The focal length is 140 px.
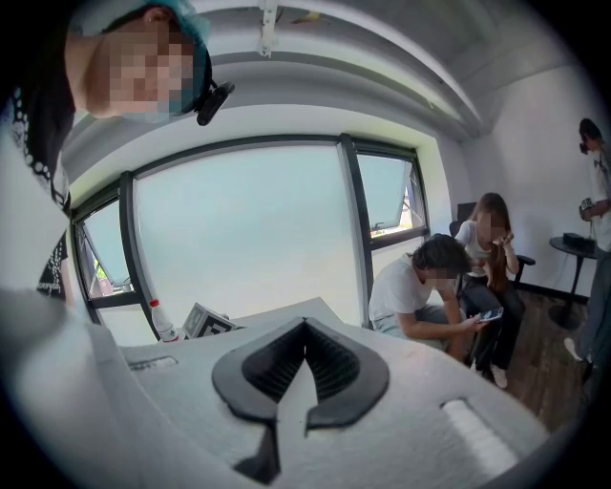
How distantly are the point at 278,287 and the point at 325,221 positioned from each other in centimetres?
58.5

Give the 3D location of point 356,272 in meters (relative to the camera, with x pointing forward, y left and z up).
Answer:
(1.136, -0.408, -0.228)

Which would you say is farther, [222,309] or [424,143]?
[424,143]

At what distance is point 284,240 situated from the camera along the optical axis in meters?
0.970

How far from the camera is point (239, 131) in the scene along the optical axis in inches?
27.03

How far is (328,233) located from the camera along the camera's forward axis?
1054 millimetres

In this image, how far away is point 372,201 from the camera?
1.296 metres

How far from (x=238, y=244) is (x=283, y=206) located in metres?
0.391

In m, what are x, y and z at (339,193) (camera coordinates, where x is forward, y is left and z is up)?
(1.054, -0.249, 0.394)

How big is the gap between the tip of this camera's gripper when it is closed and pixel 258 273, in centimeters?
90.1

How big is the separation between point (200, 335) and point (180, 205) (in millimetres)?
954

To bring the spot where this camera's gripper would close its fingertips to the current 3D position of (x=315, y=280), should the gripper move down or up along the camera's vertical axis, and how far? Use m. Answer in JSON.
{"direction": "down", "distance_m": 0.212}

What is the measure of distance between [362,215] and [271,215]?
0.643m

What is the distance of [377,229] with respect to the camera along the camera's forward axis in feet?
4.653

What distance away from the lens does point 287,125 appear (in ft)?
2.437

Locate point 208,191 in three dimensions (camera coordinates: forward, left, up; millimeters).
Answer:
(806, 642, 349)

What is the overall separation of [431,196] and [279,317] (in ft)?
5.479

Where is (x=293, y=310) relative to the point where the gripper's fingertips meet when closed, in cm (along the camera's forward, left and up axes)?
(52.1, 5.4, -25.1)

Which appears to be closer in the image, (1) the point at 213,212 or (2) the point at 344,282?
(1) the point at 213,212

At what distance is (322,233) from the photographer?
1.040 meters

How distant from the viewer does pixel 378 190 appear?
1287mm

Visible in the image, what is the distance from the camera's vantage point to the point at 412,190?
4.291 ft

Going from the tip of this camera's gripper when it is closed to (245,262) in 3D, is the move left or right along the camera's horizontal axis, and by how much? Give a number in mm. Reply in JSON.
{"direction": "left", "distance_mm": 396}

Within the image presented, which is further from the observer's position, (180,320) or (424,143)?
(424,143)

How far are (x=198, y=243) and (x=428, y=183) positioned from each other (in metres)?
2.036
